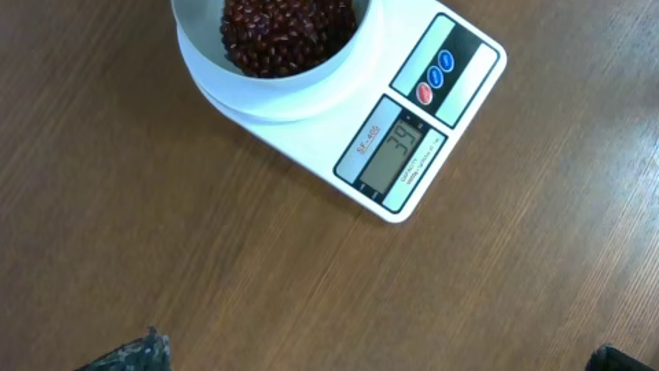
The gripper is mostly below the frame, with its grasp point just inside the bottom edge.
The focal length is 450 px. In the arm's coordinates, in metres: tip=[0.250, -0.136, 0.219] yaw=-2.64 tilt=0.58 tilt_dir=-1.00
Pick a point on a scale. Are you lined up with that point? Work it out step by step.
Scale: at (402, 94)
Spot straight below the gripper: (396, 295)
Offset right in the picture ≈ 0.004 m
Offset up in the picture ≈ 0.142 m
Picture right, in the arm's axes = (cos(yaw), sin(yaw)) = (cos(-2.64), sin(-2.64)) = (-0.877, -0.481)
Picture up, in the arm's axes = (-sin(yaw), cos(yaw)) = (0.481, -0.877)
Move = offset right · picture right + offset up · picture up = 0.004 · (-0.877, -0.481) + 0.142 · (0.481, -0.877) = (0.065, -0.126) m
Target = tip + move = (0.250, -0.136) + (0.065, -0.126) = (0.315, -0.262) m
Distance to move = √(0.065² + (-0.126)²) = 0.142 m
Lined up (within 0.02 m)? 0.142 ≥ 0.02, so no
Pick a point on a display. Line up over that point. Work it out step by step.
Display: at (402, 139)
Spot straight below the gripper: (396, 295)
Offset right in the picture ≈ 0.004 m
Offset up in the picture ≈ 0.109 m
Picture right, in the arm's axes = (cos(yaw), sin(yaw)) = (cos(-2.64), sin(-2.64)) = (-0.877, -0.481)
Picture up, in the arm's axes = (-sin(yaw), cos(yaw)) = (0.481, -0.877)
Move = offset right · picture right + offset up · picture up = 0.004 · (-0.877, -0.481) + 0.109 · (0.481, -0.877) = (0.049, -0.098) m
Target = tip + move = (0.250, -0.136) + (0.049, -0.098) = (0.299, -0.234) m
Distance to move = √(0.049² + (-0.098)²) = 0.110 m
Lined up to begin with (within 0.02 m)? 0.110 ≥ 0.02, so no
